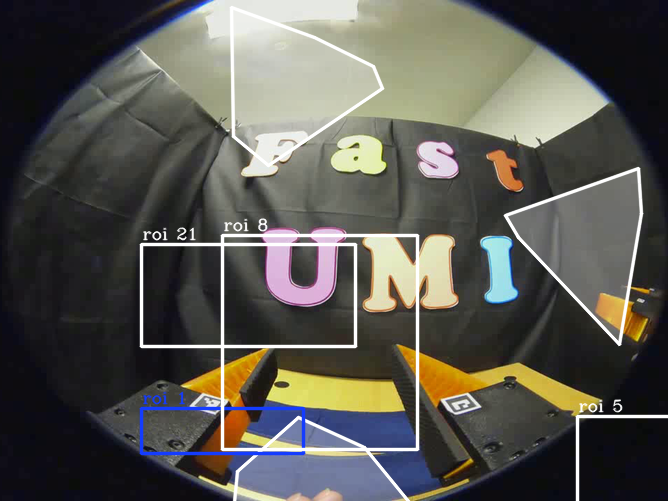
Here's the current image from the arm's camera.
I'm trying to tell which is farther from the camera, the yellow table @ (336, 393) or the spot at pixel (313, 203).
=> the spot at pixel (313, 203)
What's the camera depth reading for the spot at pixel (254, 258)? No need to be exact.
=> approximately 79 centimeters
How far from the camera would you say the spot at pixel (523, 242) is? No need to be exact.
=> approximately 70 centimeters
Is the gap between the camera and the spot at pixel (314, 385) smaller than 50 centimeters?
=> nope
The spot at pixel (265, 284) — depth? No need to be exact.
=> approximately 76 centimeters
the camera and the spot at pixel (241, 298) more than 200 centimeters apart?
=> nope
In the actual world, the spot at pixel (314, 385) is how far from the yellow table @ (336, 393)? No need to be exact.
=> approximately 9 centimeters
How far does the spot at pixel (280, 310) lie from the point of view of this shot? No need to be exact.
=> approximately 74 centimeters
